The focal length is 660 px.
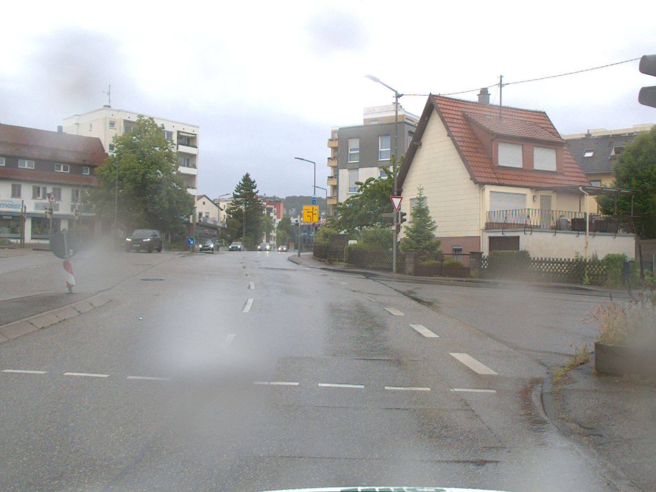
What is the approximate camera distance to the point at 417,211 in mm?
32267

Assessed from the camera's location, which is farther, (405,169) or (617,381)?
(405,169)

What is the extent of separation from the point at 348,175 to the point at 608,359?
5827 cm

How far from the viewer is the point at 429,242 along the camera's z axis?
104 ft

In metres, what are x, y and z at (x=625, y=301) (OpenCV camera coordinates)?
(3.63, 0.64, 7.95)

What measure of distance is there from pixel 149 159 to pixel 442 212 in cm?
4548

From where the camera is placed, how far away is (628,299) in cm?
809

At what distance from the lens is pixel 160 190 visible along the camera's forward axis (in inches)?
2875

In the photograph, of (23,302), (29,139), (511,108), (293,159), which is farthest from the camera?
(29,139)

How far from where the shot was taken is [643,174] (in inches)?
1542

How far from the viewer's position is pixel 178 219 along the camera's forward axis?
76604 mm

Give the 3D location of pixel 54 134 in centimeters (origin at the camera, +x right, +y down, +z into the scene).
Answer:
(-3256, -1270, 8048)

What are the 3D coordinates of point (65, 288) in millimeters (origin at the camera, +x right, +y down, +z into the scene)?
(-5632, 875, 14507)

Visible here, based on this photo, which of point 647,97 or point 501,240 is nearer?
point 647,97

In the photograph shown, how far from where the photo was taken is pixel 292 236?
2467 inches

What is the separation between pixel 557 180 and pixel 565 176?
3.29ft

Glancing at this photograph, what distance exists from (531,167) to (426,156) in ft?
18.8

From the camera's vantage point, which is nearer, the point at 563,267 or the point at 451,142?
the point at 563,267

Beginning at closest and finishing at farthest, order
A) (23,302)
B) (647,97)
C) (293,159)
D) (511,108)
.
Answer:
1. (647,97)
2. (23,302)
3. (511,108)
4. (293,159)

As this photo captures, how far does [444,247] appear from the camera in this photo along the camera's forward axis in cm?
3507

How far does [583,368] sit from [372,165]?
2216 inches

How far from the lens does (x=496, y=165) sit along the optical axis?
33.5 metres

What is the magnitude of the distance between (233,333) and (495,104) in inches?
1187
